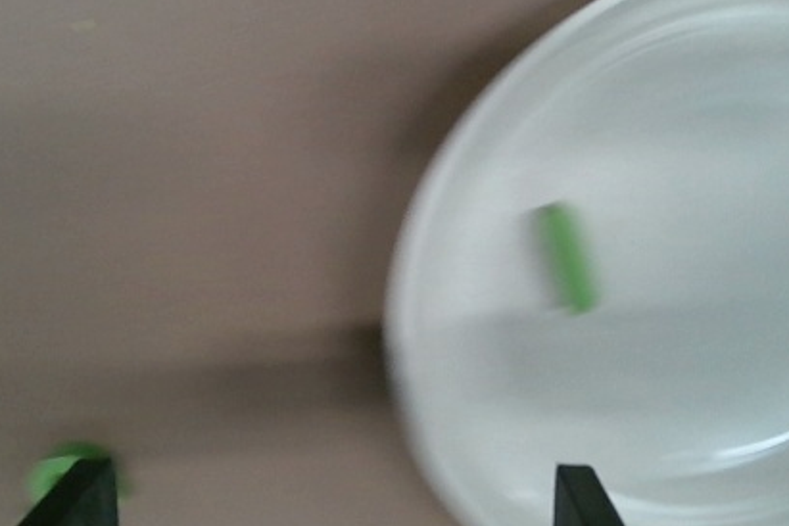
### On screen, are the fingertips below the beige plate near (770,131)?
Yes.

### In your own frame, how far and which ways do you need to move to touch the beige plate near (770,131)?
To get to the beige plate near (770,131): 116 mm to the right, 76 mm up and 48 mm forward.

